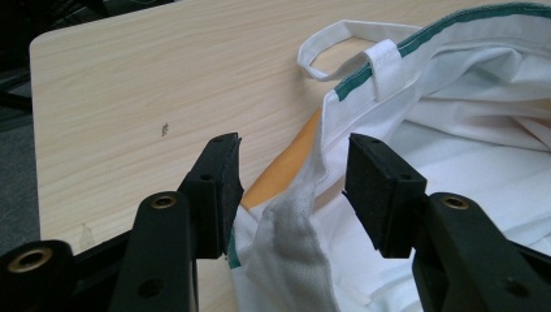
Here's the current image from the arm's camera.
Seen from the camera, which is farther off, the point at (289, 65) or the point at (40, 18)?
[A] the point at (40, 18)
[B] the point at (289, 65)
=> A
At what distance from the camera does the point at (460, 233) appear?
[A] 31 mm
[B] 62 mm
[C] 44 mm
=> B
The point at (412, 125) from the point at (460, 233), distance?
[A] 397 mm
[B] 230 mm
[C] 1178 mm
[D] 684 mm
=> B
Which of the two, the point at (30, 194) or the point at (257, 148), is further from the camera?
[A] the point at (257, 148)
[B] the point at (30, 194)
=> B
How far are the point at (40, 18) and the point at (257, 148) from each other?
[A] 903 mm
[B] 1548 mm
[C] 526 mm
=> B
Give me the range from the camera to the point at (178, 155).
[A] 252 mm
[B] 540 mm
=> A
Let me know the depth of the point at (412, 125).
[A] 131 mm
[B] 269 mm
=> B
